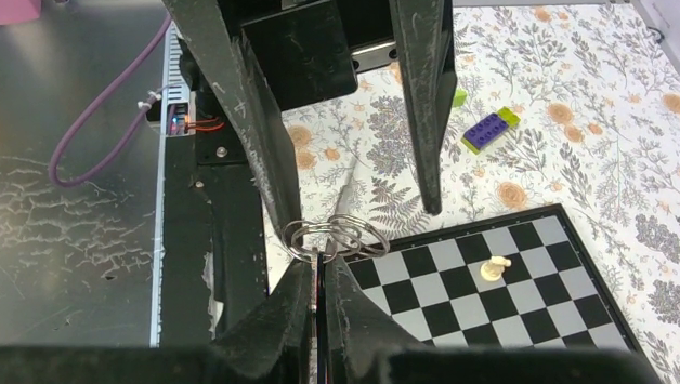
(1) What's the depth to the point at (x=570, y=78)?
Solution: approx. 76.4 centimeters
(2) Work out how far the point at (x=642, y=319) is from the camera's viewpoint.
Solution: approx. 56.8 centimeters
(3) In this picture, how far from the camera is the point at (x=117, y=248)?
Solution: approx. 54.1 centimeters
(4) Ranking the point at (x=457, y=108) and the point at (x=627, y=249) by distance from the camera, which comes out farther?
Solution: the point at (x=457, y=108)
